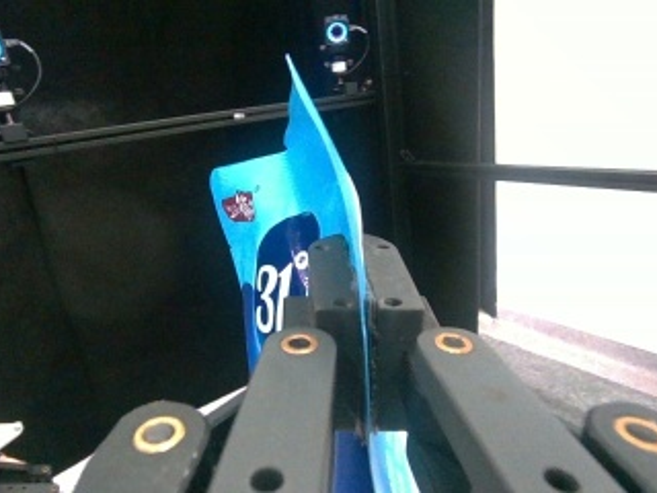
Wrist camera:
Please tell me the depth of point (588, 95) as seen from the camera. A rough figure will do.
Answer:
144 centimeters or so.
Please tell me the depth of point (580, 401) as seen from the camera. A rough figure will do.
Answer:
147 centimeters or so.
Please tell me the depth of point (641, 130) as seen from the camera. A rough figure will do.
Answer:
136 centimeters or so.
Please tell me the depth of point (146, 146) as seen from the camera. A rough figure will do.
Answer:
113 centimeters or so.
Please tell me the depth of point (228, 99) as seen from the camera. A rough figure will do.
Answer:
123 centimeters or so.
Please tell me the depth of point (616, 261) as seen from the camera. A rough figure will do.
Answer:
153 centimeters or so.
